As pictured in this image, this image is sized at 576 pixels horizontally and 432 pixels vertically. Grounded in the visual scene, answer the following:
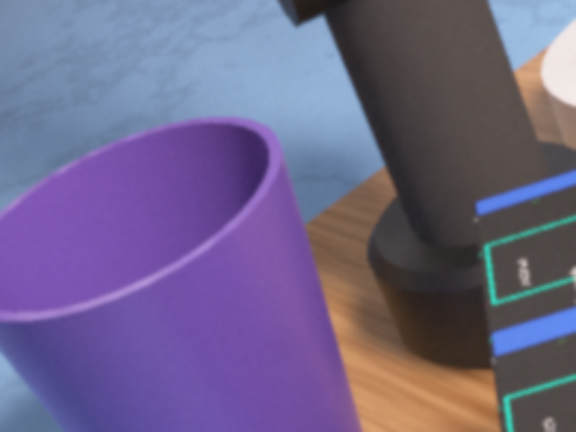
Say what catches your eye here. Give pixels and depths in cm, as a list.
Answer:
- cup (184, 348): 36.1 cm

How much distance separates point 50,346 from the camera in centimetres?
36.1

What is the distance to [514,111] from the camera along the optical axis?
0.43m

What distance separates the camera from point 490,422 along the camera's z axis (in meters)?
0.43

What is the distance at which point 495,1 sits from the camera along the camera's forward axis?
2.196 feet

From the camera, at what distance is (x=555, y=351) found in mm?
274

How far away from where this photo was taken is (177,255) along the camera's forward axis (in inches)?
17.08

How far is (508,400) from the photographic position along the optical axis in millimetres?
268

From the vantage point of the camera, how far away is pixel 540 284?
293 millimetres
